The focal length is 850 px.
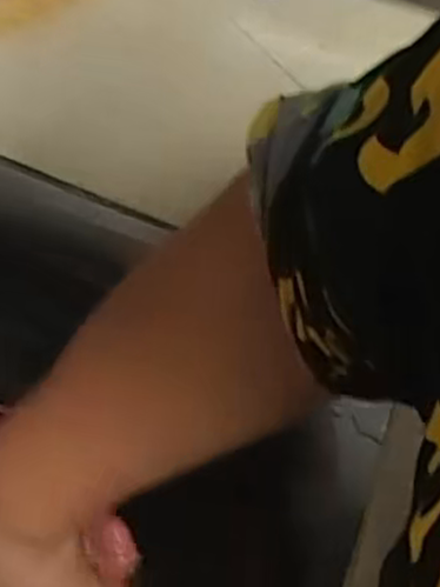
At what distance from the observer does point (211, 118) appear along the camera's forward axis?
623 millimetres

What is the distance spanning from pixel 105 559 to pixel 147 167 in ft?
0.887

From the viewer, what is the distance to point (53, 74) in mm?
615

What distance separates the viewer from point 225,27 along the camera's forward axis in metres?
0.655

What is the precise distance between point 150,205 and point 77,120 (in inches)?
3.38

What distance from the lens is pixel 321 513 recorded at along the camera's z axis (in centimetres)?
48.5

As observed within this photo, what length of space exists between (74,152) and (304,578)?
1.041ft

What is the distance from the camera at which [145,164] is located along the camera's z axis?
23.79 inches

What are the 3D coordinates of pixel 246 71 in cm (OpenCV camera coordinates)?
(1.9, -16.8, 63.5)

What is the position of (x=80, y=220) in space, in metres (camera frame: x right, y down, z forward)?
(-0.089, -0.047, 0.532)

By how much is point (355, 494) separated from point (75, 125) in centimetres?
31.7

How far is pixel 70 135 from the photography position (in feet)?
1.979

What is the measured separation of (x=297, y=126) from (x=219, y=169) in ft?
1.043

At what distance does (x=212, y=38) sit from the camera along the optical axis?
2.132 ft

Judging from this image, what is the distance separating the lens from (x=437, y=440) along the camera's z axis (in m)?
0.253

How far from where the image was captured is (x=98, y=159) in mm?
601

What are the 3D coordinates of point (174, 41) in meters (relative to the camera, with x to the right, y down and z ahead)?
(-0.035, -0.195, 0.643)

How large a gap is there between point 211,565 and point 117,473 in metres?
0.133
